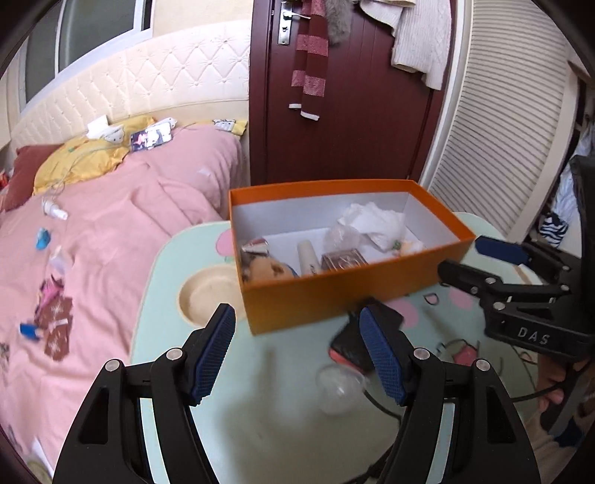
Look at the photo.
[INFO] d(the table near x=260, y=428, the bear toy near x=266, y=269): 4.9 inches
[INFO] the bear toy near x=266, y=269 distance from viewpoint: 7.2 inches
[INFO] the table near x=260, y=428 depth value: 4.8 inches
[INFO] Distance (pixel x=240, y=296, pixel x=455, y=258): 9.1 inches
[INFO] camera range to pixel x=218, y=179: 20.6 inches
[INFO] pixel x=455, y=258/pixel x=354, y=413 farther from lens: Pixel x=455, y=258
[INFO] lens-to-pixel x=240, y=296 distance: 8.9 inches
